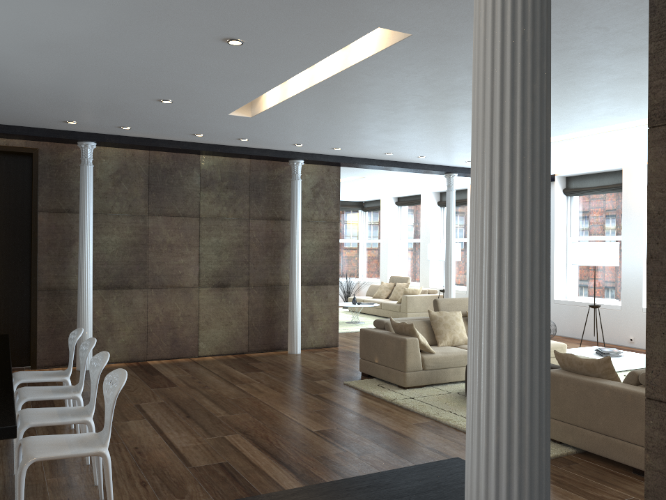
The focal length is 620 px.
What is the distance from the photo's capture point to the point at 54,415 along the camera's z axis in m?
4.11

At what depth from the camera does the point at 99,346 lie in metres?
8.22

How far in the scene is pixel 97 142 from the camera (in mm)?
7871

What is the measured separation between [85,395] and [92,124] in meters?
3.09

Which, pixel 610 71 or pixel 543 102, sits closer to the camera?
pixel 543 102

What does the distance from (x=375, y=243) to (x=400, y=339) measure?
11.0 m

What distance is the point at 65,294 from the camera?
316 inches

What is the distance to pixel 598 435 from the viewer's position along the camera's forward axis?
4.61 meters

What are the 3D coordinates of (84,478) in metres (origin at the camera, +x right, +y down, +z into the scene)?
(-1.68, 1.54, 4.18)

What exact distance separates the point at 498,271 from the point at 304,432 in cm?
436

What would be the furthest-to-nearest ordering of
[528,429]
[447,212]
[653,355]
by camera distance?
[447,212] > [653,355] > [528,429]

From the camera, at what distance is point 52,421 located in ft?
13.0

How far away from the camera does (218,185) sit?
8.98 meters

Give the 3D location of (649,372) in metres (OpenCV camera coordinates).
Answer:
(1.18, 0.45, 2.29)

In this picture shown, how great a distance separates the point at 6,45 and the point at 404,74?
2.98 meters

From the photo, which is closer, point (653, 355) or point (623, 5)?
point (653, 355)

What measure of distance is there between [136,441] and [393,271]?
40.0 feet

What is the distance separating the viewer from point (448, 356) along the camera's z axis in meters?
7.11

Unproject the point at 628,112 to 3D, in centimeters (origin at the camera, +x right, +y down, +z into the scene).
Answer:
(302, -140, 631)

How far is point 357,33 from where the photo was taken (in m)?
4.08

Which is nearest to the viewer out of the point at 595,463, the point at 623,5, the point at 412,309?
the point at 623,5

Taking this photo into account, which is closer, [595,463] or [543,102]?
[543,102]

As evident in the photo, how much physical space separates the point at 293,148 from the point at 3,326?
176 inches
